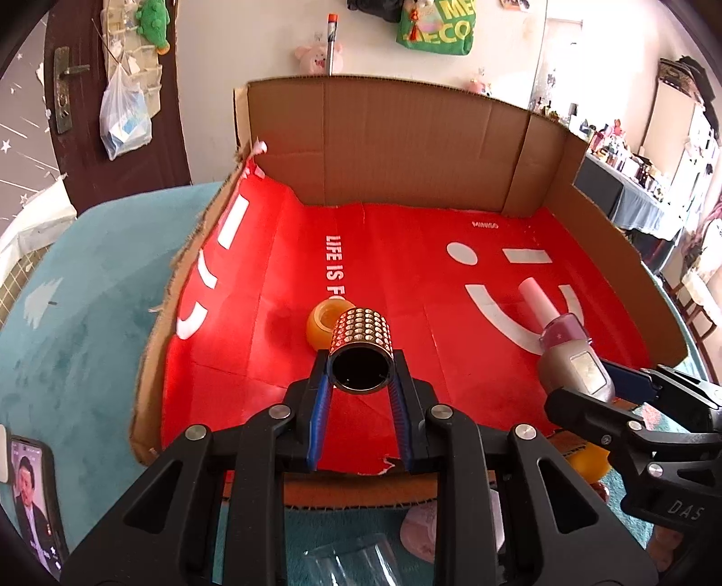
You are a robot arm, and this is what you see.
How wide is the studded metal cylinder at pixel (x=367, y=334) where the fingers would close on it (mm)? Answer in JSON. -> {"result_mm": 23}
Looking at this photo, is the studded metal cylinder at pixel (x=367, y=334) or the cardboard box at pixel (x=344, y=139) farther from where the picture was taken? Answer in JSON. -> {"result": "cardboard box"}
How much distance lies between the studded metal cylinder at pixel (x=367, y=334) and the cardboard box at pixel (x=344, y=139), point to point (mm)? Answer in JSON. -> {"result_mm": 205}
